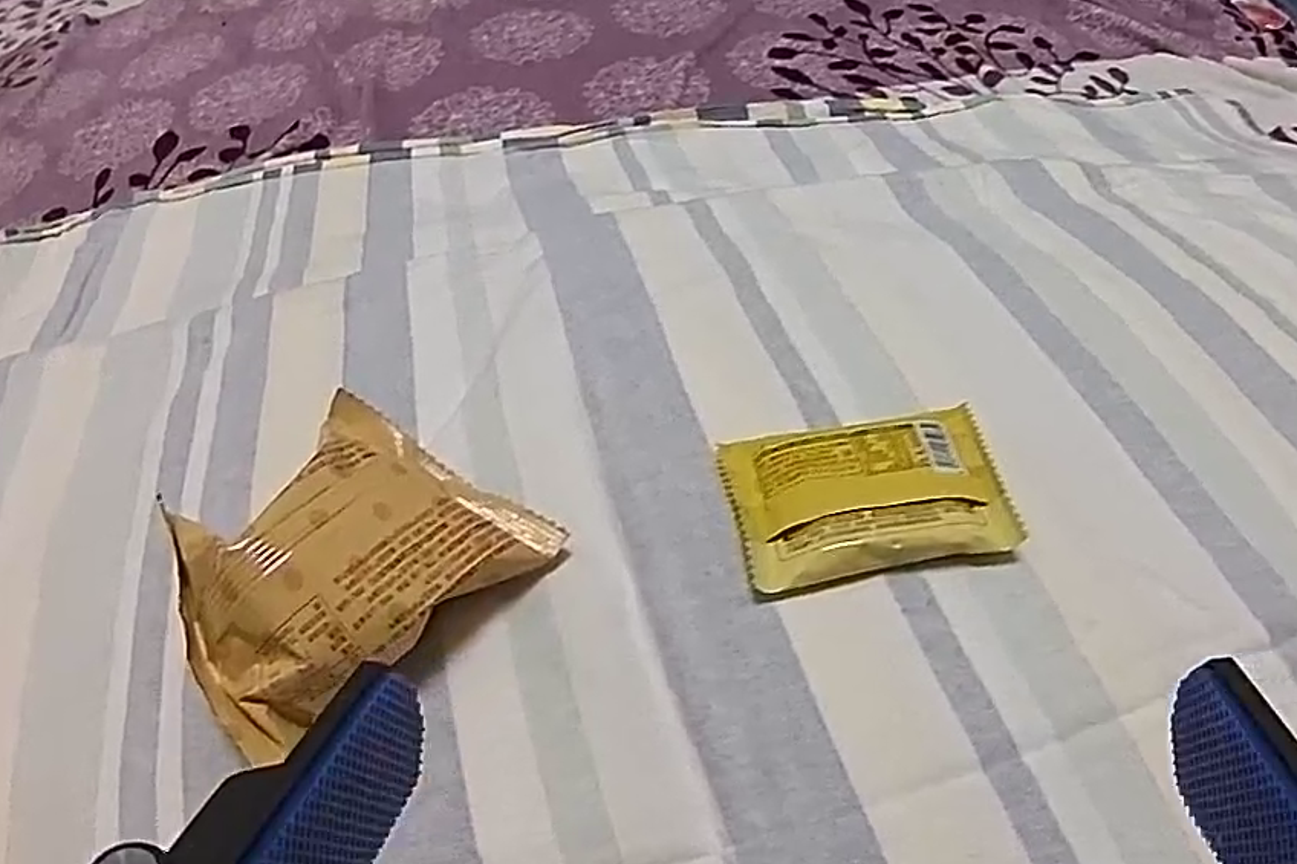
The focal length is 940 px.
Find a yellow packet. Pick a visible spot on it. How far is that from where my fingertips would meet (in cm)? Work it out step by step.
Where the fingertips would meet: at (787, 654), depth ≈ 13.1 cm
Yellow packet: at (878, 493), depth ≈ 26.1 cm
Ahead = object depth − fingertip depth = 26.1 − 13.1 = 13.0 cm
Right of the fingertips ≈ 2.5 cm
Down from the fingertips ≈ -1.1 cm
Straight-line distance = √(ahead² + right² + down²) = √(13.0² + 2.5² + (-1.1)²) = 13.3 cm
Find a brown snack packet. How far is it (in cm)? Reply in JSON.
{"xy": [378, 535], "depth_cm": 21.4}
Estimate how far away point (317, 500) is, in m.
0.213
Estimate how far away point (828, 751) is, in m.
0.217
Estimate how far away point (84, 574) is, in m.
0.233
